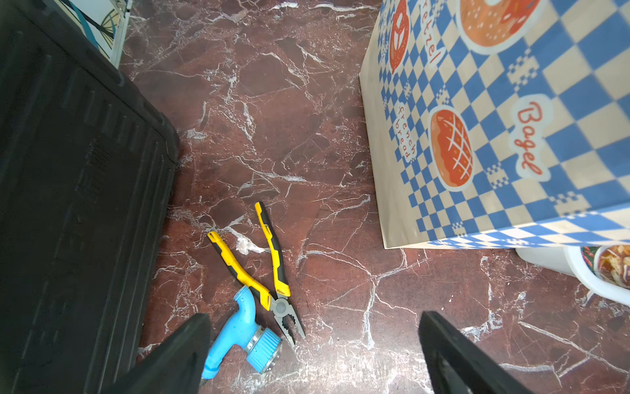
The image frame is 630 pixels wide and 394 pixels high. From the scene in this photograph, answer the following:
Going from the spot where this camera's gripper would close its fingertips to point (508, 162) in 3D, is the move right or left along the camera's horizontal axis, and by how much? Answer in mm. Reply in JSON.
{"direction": "right", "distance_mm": 102}

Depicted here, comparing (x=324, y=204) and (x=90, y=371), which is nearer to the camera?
(x=90, y=371)

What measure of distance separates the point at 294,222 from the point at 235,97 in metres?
0.218

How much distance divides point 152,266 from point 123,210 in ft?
0.272

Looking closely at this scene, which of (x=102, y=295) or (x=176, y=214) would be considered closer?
(x=102, y=295)

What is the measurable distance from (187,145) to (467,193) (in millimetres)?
362

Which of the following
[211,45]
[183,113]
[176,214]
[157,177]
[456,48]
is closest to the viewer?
[456,48]

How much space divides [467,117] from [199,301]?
335mm

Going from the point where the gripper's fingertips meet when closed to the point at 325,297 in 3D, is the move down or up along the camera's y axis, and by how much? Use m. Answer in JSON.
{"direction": "down", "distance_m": 0.076}

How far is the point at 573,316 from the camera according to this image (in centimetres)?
29.9

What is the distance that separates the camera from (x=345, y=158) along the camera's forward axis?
0.344 metres

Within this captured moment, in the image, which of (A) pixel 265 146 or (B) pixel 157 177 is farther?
(A) pixel 265 146

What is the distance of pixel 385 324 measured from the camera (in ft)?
0.946

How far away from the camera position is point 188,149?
338mm

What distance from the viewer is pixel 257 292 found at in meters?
0.277

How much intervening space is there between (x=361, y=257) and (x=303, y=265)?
8.1 centimetres

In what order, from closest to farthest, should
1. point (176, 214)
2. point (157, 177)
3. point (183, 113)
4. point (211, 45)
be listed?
1. point (157, 177)
2. point (176, 214)
3. point (183, 113)
4. point (211, 45)

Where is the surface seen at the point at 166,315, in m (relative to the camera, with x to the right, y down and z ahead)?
(-0.189, 0.142, 0.280)

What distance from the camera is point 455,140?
0.489 feet

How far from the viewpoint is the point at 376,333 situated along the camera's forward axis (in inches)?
11.23

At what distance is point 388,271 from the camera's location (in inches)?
12.00

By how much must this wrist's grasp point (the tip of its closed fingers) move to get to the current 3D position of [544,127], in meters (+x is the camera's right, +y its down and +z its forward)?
(0.099, -0.078, 0.000)

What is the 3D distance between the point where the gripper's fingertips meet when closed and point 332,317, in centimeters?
21.7

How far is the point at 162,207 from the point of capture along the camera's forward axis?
28.8 centimetres

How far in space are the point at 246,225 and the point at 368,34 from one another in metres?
0.382

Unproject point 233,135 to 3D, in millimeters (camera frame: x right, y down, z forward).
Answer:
(-127, -89, 346)

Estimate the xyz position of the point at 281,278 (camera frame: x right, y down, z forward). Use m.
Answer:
(-0.042, 0.098, 0.282)
